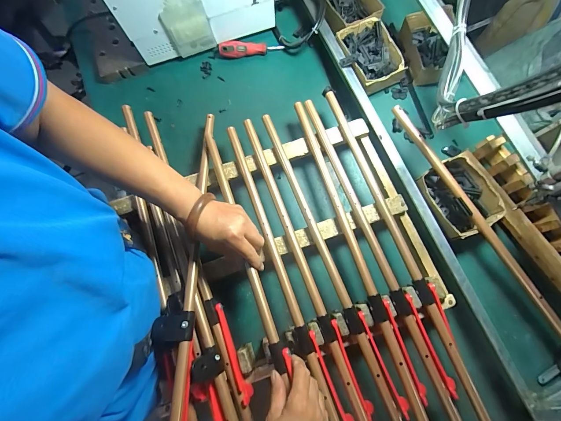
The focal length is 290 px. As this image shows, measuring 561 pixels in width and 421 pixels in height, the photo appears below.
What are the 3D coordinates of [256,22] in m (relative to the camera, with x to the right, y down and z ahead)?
(-0.054, -0.414, 0.629)

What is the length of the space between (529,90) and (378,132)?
34.1 cm

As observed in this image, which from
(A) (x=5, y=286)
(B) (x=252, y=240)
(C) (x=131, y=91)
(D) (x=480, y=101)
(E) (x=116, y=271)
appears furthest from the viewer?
(C) (x=131, y=91)

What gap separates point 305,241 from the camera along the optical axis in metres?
0.497

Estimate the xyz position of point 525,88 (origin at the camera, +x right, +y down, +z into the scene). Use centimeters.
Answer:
(18.5, -9.2, 21.6)

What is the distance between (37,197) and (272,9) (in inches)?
23.39

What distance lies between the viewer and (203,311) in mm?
460

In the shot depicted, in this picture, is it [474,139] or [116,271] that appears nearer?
[116,271]

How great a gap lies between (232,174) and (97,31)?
0.517m

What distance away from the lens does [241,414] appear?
42.2 centimetres

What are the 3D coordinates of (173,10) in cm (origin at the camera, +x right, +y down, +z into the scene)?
(-20.4, -38.1, 54.6)

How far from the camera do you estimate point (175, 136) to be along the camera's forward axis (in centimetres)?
62.7

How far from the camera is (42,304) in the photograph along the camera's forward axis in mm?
217

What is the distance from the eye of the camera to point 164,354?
430 mm

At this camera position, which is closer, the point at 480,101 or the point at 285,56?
the point at 480,101

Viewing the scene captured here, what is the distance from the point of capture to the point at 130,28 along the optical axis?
55.4 centimetres

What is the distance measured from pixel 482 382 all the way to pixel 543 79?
0.516m

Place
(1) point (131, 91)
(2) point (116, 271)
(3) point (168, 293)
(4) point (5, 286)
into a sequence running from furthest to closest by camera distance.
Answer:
1. (1) point (131, 91)
2. (3) point (168, 293)
3. (2) point (116, 271)
4. (4) point (5, 286)

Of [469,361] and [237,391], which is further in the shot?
[469,361]

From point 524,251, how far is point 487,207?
9.7 cm

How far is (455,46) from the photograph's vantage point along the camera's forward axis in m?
0.459

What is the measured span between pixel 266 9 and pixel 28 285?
64.2cm

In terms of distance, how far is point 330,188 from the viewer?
1.678 feet
